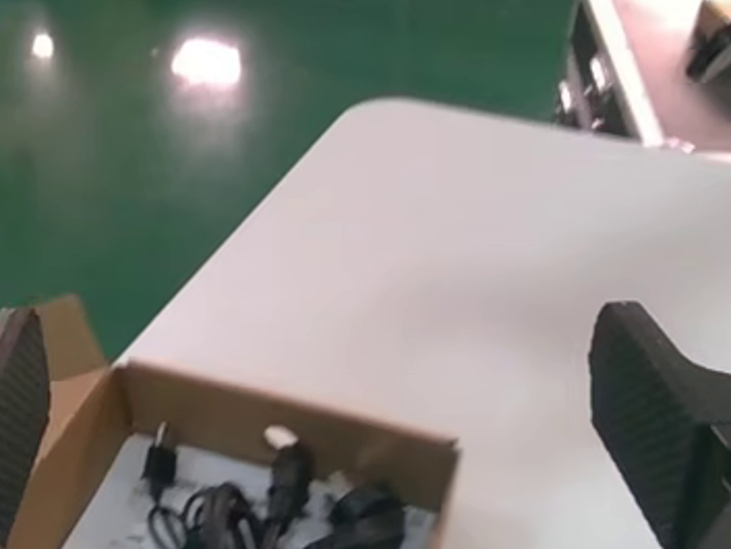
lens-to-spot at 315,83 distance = 2.49 m
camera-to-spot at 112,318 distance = 1.69 m
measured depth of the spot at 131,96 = 2.35 m
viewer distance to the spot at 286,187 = 0.67 m
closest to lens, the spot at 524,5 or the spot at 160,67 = the spot at 160,67
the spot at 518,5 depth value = 3.05 m
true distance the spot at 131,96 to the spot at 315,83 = 0.50 m
